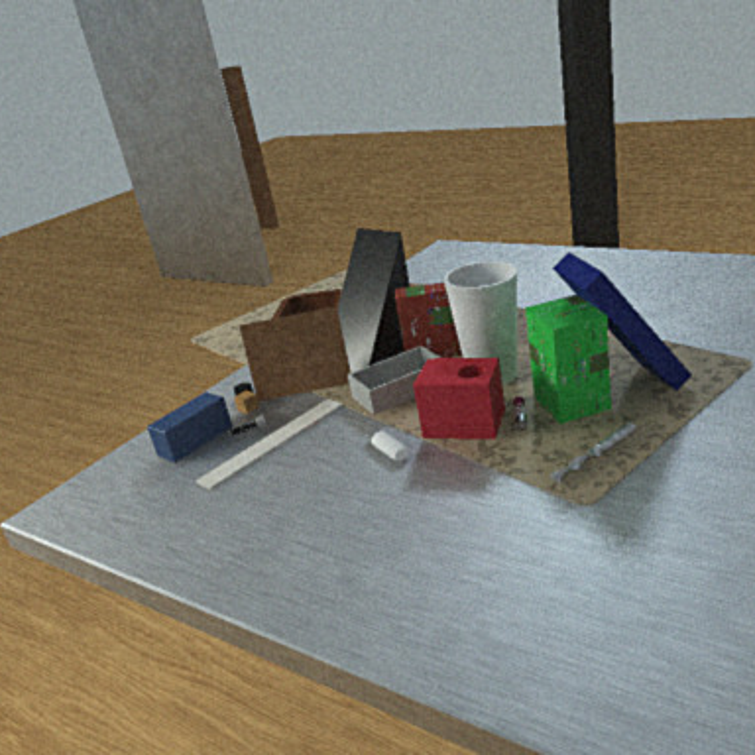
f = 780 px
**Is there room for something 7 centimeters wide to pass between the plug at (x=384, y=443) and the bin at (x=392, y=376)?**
no

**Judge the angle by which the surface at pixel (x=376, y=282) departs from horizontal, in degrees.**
55

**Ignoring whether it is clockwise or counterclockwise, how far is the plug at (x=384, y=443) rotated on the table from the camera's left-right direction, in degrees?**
59

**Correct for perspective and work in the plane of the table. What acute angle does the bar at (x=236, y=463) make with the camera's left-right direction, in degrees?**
46

